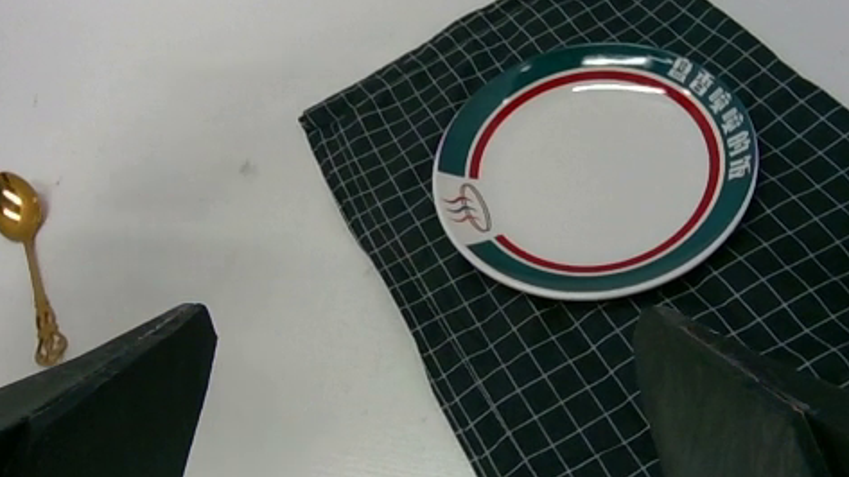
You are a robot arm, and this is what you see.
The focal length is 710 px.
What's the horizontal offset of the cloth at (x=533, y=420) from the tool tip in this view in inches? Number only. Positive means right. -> 2.4
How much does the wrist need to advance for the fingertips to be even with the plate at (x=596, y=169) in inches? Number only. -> 9.6
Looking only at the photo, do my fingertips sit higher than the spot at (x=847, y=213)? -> no
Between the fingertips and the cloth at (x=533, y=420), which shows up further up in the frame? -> the fingertips
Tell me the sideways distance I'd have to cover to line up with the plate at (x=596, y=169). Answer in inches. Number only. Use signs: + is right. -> 4.4
